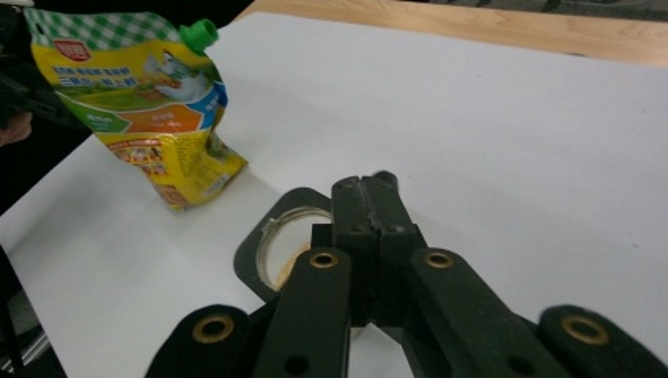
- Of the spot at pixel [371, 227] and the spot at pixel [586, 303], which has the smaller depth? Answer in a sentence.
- It's the spot at pixel [371, 227].
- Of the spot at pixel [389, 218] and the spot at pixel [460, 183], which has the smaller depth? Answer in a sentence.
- It's the spot at pixel [389, 218].
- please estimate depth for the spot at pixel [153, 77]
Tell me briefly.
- Roughly 26 cm from the viewpoint.
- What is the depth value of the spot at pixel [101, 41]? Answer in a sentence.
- The camera is 23 cm from the spot at pixel [101, 41].
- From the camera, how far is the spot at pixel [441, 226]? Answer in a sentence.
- That's 27 cm.
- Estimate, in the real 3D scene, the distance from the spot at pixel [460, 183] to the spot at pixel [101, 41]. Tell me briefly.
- Best guess: 29 cm.
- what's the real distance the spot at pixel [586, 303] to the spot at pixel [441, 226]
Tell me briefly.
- Estimated: 10 cm.
